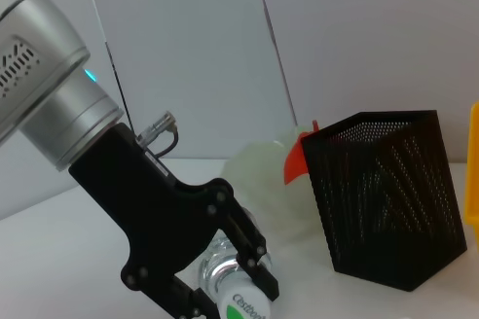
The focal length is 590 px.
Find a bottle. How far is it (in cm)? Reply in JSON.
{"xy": [246, 309], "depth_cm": 37.9}
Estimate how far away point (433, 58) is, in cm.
61.1
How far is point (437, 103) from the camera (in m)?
0.623
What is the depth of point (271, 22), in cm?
76.3
